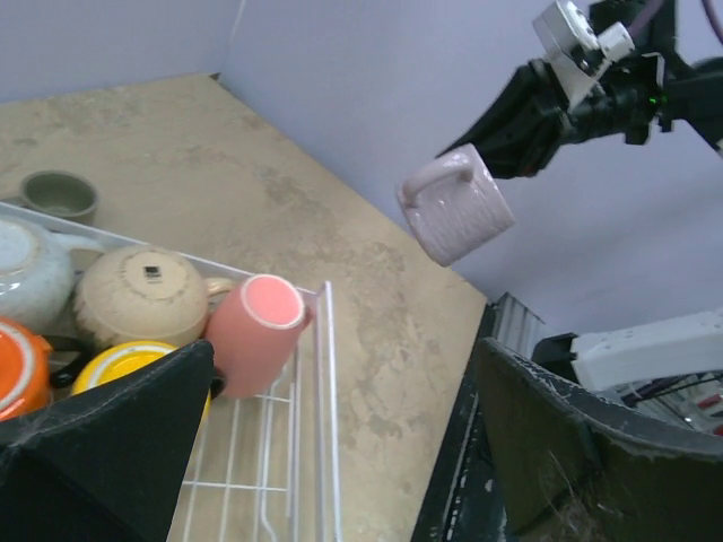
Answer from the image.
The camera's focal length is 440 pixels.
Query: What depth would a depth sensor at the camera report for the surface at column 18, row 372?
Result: Approximately 25.6cm.
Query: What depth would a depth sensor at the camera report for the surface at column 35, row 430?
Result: Approximately 7.4cm.
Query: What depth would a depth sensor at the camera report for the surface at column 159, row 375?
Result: Approximately 11.0cm.
